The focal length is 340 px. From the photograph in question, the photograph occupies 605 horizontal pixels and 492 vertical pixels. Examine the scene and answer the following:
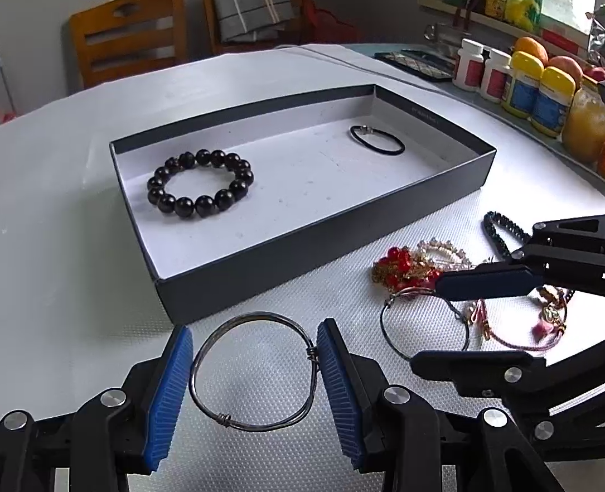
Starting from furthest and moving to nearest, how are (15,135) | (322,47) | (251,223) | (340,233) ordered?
(322,47) > (15,135) > (251,223) > (340,233)

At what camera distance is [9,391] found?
0.129 m

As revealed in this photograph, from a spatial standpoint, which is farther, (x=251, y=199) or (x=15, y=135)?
(x=15, y=135)

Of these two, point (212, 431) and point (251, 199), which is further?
point (251, 199)

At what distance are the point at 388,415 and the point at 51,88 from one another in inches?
55.43

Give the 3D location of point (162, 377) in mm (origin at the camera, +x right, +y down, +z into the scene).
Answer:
(-38, 37, 84)

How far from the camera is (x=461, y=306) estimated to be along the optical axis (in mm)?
198

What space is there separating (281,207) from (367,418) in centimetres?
19.0

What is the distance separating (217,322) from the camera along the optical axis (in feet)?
0.595

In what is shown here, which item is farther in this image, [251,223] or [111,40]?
[111,40]

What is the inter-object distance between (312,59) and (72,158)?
45.8 centimetres

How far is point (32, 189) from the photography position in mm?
263

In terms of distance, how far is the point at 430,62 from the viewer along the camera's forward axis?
621 millimetres

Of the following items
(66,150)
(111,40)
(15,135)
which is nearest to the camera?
(66,150)

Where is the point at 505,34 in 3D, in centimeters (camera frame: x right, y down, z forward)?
(63.1, -61.7, 74.8)

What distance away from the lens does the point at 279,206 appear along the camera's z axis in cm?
25.1

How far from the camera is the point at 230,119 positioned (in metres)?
0.296

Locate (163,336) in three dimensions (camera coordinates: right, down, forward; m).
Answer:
(-0.075, 0.050, 0.171)

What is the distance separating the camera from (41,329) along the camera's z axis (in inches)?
6.36

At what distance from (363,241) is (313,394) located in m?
0.107

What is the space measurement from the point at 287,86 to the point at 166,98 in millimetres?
172

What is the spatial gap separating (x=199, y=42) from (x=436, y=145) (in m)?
1.101

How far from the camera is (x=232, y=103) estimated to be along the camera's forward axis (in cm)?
40.2
